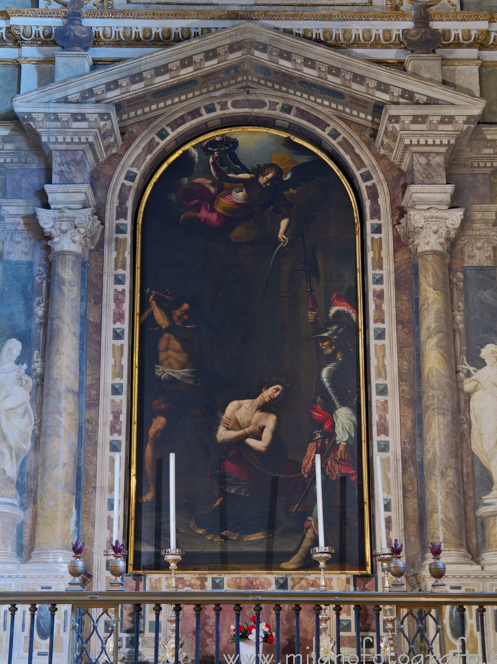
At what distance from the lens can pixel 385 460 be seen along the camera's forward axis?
999cm

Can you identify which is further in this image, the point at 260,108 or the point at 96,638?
the point at 260,108

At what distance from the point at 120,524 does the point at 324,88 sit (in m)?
5.45

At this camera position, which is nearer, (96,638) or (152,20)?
(96,638)

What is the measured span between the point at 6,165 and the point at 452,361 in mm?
5510

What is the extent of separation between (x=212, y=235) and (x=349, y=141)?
199 cm

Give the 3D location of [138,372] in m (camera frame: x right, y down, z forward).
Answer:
(-1.21, 0.45, 10.39)

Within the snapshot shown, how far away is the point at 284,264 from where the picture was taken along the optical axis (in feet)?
35.5

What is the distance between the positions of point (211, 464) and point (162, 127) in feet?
13.4

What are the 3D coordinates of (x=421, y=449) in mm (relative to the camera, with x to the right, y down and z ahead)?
(1815, 1228, 9866)

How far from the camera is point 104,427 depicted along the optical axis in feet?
33.0

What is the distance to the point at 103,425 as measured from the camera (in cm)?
1007

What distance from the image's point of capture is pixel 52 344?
9.89 metres

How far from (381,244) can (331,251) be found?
583 mm

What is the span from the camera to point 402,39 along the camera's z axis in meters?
11.0

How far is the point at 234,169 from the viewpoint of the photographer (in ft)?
36.9

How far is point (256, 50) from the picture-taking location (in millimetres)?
10871

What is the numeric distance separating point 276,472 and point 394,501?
4.18 ft

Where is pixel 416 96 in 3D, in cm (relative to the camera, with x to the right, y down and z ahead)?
(184, -258, 1034)

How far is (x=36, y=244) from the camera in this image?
10.6 meters
